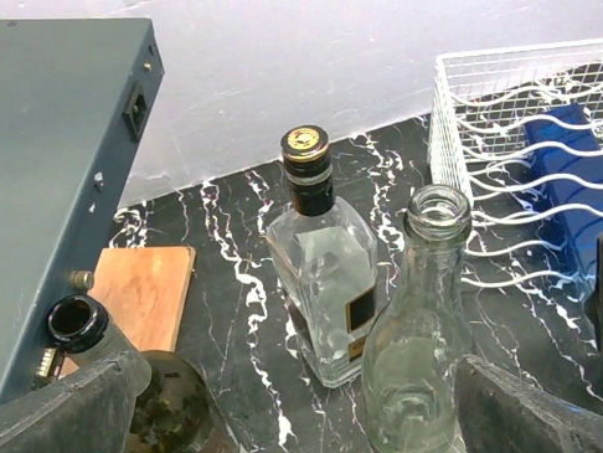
Is the bottle at (320, 236) offset to the left relative to the end effector?
a. No b. Yes
Answer:
a
where is the gold label at (302, 139) relative to the bottle at (320, 236) in camera left/right, up/down, forward/back terms?
a. 12 millimeters left, 51 millimeters down, 47 millimeters back b. 12 millimeters left, 51 millimeters up, 47 millimeters back
Answer:
b
